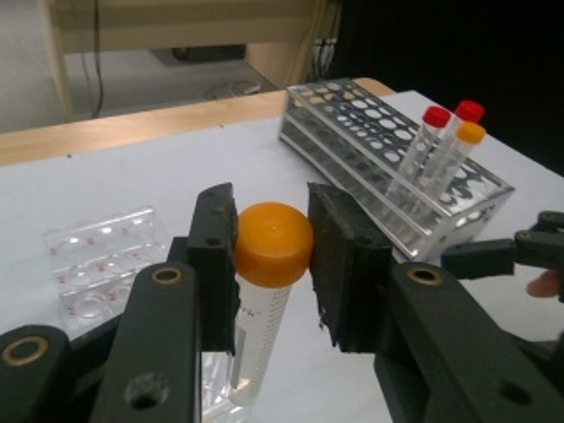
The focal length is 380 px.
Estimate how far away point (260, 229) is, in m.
0.093
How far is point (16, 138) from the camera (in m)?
0.480
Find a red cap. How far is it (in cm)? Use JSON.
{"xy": [435, 117], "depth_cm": 32.4}
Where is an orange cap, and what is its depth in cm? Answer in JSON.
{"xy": [274, 239], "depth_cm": 9.2}
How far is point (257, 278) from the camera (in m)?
0.094
